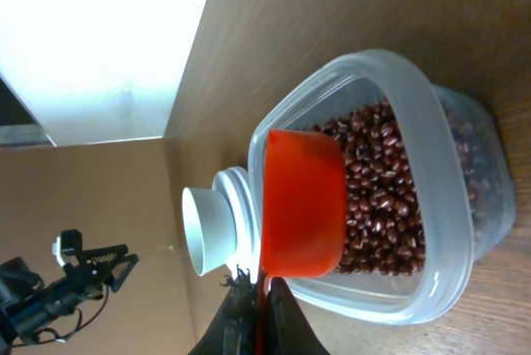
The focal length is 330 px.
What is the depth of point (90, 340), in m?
1.039
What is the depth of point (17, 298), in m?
0.530
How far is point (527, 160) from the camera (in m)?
0.144
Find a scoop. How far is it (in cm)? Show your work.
Position in the image: (305, 183)
Endpoints: (301, 277), (308, 131)
Span in the image = sqrt((308 - 301)**2 + (277 - 131)**2) = 146 px
Physical span ~ 5.1 cm
Distance = focal length * physical span / span in the image = 330 * 5.1 / 146 = 11.5 cm
